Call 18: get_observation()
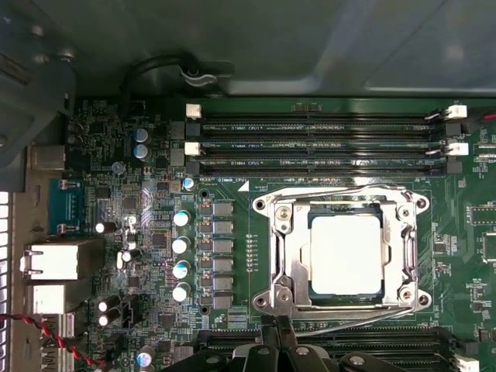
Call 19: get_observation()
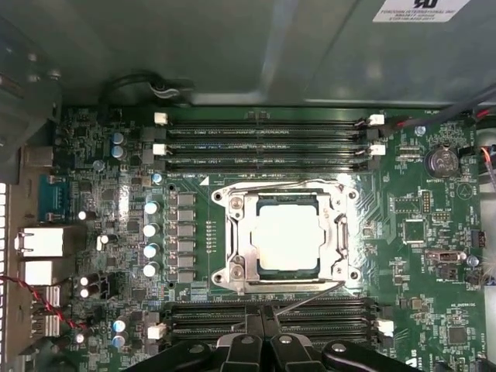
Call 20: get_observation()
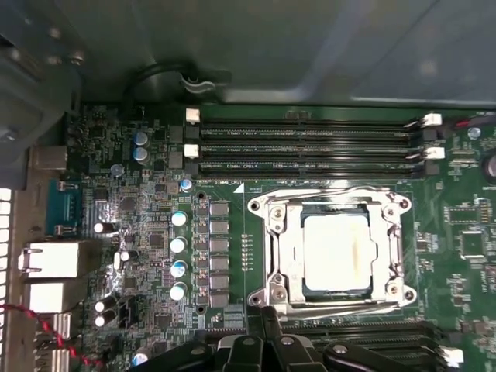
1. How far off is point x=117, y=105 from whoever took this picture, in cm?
18.6
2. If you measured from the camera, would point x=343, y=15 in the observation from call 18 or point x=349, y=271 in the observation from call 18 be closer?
point x=343, y=15 in the observation from call 18
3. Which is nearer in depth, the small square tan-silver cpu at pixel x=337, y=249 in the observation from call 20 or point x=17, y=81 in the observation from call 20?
point x=17, y=81 in the observation from call 20
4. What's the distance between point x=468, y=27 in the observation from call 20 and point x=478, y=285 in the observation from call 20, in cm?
15.4
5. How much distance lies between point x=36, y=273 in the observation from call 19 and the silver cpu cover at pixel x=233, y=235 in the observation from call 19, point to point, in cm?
11.9
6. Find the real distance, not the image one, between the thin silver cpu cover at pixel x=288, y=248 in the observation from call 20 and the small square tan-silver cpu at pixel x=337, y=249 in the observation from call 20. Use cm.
2.8
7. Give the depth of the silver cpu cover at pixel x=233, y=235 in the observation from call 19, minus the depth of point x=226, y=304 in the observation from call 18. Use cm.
3.9
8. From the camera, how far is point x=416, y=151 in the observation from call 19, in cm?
22.1
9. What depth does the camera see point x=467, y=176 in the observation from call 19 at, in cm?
22.2
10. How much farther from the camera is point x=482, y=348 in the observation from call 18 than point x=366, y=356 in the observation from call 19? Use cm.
7.8
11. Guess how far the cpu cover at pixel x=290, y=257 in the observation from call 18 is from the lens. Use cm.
17.0
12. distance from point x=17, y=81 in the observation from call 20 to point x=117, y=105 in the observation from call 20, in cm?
8.1
